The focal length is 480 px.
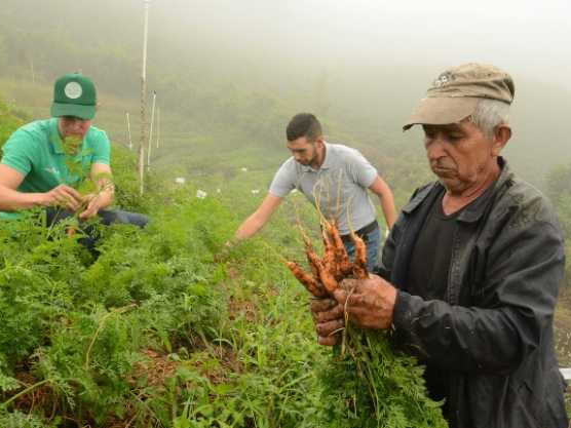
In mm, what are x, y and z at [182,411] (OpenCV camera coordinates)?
(-549, 1049, 2537)

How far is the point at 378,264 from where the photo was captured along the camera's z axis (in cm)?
258

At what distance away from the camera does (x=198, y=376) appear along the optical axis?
2559 millimetres

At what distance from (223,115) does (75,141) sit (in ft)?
204

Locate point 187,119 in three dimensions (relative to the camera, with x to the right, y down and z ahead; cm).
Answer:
(-1271, -1225, 6181)

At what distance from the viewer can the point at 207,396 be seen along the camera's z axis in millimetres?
2572

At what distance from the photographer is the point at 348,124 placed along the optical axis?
79811 mm

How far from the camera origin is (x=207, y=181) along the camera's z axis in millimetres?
24203

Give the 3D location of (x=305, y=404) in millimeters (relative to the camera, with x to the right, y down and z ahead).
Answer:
(106, 1012, 2527)

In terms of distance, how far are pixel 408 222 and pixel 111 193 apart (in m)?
2.29

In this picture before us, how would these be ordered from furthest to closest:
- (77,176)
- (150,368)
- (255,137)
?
1. (255,137)
2. (77,176)
3. (150,368)

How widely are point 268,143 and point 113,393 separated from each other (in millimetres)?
53880

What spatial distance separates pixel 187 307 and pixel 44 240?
898mm

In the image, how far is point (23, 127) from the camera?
353cm

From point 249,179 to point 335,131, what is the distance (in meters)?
29.5

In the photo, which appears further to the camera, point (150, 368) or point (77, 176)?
point (77, 176)

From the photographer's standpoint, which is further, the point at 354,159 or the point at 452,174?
the point at 354,159

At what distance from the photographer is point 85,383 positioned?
6.51 ft

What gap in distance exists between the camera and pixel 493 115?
1.90 metres

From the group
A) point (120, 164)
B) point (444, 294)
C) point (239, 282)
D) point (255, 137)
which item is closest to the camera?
point (444, 294)

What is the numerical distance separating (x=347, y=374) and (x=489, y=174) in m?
1.03

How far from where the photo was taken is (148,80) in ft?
221
